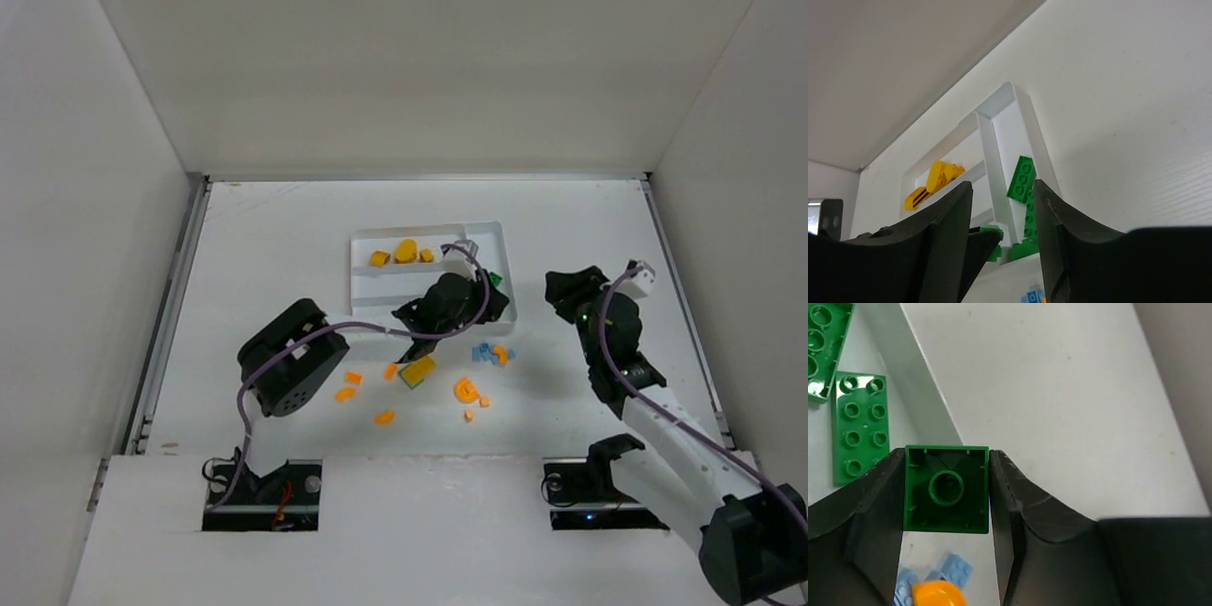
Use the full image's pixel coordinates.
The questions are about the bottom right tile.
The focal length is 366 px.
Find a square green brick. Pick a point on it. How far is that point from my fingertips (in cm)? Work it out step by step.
Where the fingertips would meet: at (954, 457), depth ~ 14.9 cm
Square green brick: at (946, 489), depth ~ 14.4 cm
Ahead = object depth - fingertip depth = 14.4 - 14.9 = -0.5 cm
Right of the fingertips ~ -0.3 cm
Down from the fingertips ~ 1.2 cm
Total distance = sqrt(ahead**2 + right**2 + down**2) = sqrt((-0.5)**2 + (-0.3)**2 + 1.2**2) = 1.3 cm
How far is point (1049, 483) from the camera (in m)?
0.311
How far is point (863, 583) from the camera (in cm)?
7.9
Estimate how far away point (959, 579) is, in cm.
23.2
